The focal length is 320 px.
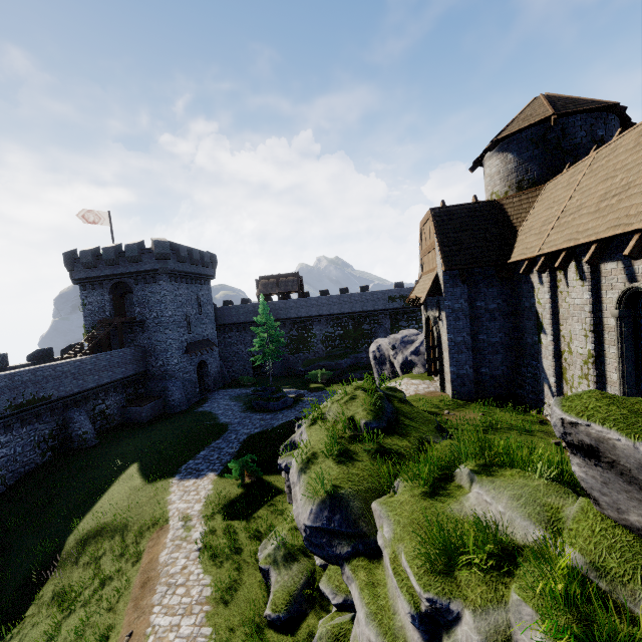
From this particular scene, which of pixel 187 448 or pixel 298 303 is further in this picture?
pixel 298 303

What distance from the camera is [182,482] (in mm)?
17766

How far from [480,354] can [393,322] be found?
94.3ft

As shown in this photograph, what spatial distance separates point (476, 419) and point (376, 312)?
102ft

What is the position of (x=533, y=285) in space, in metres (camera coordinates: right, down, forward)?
(8.31, -1.39, 12.57)

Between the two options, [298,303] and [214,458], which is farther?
[298,303]

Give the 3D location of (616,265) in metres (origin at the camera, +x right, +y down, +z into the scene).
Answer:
(7.66, -1.44, 8.33)

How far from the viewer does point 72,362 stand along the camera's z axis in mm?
24938

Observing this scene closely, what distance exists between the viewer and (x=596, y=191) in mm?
9453

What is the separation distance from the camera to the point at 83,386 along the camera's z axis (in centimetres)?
2570

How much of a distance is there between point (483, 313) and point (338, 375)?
991 inches

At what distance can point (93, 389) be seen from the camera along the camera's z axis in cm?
2675

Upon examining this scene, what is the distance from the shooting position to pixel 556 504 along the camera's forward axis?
5.12m

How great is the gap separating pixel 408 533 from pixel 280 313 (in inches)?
1565

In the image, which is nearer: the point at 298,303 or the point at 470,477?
the point at 470,477

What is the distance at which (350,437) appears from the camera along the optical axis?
10188 mm

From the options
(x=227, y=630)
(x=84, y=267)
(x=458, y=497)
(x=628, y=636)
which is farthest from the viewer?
(x=84, y=267)

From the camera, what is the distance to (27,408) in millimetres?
21391

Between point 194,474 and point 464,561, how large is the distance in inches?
674

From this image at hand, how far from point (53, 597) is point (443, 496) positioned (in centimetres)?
1659

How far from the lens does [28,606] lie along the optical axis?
12.9m

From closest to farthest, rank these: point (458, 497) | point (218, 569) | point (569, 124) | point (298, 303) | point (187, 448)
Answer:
1. point (458, 497)
2. point (218, 569)
3. point (569, 124)
4. point (187, 448)
5. point (298, 303)

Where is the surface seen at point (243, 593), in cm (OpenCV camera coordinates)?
(-248, 869, 1024)
